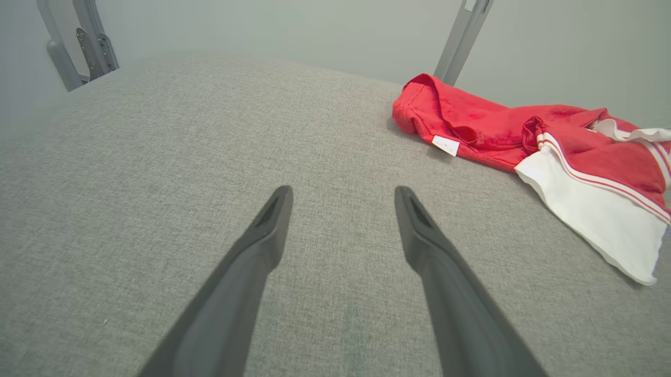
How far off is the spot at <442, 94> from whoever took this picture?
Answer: 30.4 cm
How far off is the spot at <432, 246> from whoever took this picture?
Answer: 7.5 cm
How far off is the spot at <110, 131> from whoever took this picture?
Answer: 22.0 cm
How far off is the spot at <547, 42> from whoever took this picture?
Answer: 61.7 cm
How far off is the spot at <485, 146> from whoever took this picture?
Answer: 26.3 cm
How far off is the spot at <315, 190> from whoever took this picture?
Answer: 20.2 cm
